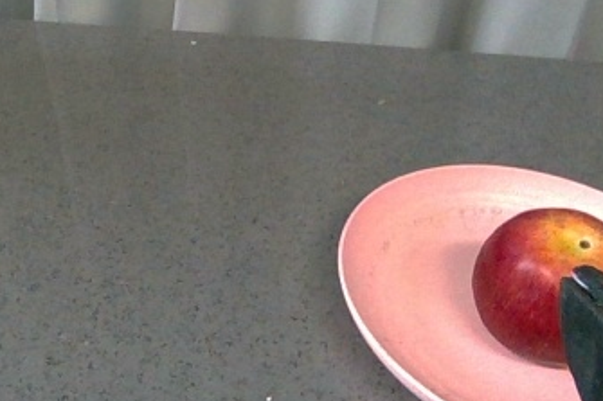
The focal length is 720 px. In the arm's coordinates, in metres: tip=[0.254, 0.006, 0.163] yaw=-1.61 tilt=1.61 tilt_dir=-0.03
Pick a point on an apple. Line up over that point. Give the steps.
Apple: pixel (539, 274)
Spot straight below the gripper: below the image
Offset right in the image ≈ 0.165 m
Offset up in the image ≈ 0.205 m
Image right, in the arm's axes = (cos(yaw), sin(yaw)) = (cos(-1.61), sin(-1.61)) = (-0.039, -0.999)
Image up, in the arm's axes = (-sin(yaw), cos(yaw)) = (0.999, -0.039)
Move = offset right * image right + offset up * image up = 0.165 * (-0.039, -0.999) + 0.205 * (0.999, -0.039) = (0.198, -0.173) m
New position = tip + move = (0.254, 0.006) + (0.198, -0.173) = (0.452, -0.167) m
Length of the move = sqrt(0.198^2 + (-0.173)^2) = 0.263 m
Lined up before the move (within 0.02 m)? 0.263 >= 0.02, so no
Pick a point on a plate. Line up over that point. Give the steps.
Plate: pixel (416, 288)
Spot straight below the gripper: below the image
Offset right in the image ≈ 0.127 m
Offset up in the image ≈ 0.258 m
Image right, in the arm's axes = (cos(yaw), sin(yaw)) = (cos(-1.61), sin(-1.61)) = (-0.039, -0.999)
Image up, in the arm's axes = (-sin(yaw), cos(yaw)) = (0.999, -0.039)
Move = offset right * image right + offset up * image up = 0.127 * (-0.039, -0.999) + 0.258 * (0.999, -0.039) = (0.253, -0.137) m
New position = tip + move = (0.254, 0.006) + (0.253, -0.137) = (0.507, -0.131) m
Length of the move = sqrt(0.253^2 + (-0.137)^2) = 0.288 m
Lined up before the move (within 0.02 m)? 0.288 >= 0.02, so no
